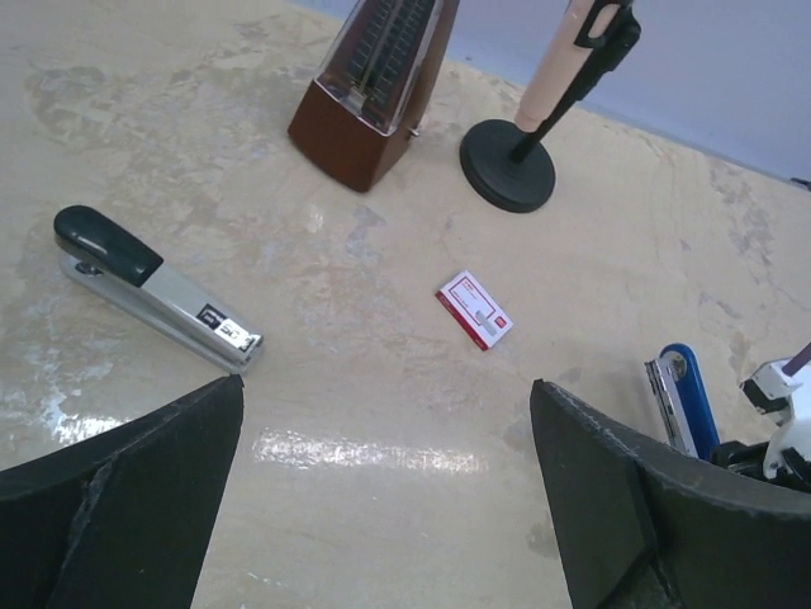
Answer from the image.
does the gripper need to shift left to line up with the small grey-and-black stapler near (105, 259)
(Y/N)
Y
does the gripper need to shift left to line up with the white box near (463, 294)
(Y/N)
N
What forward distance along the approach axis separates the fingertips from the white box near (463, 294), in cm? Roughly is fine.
~23 cm
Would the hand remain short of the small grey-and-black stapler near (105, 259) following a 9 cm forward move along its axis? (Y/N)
Y
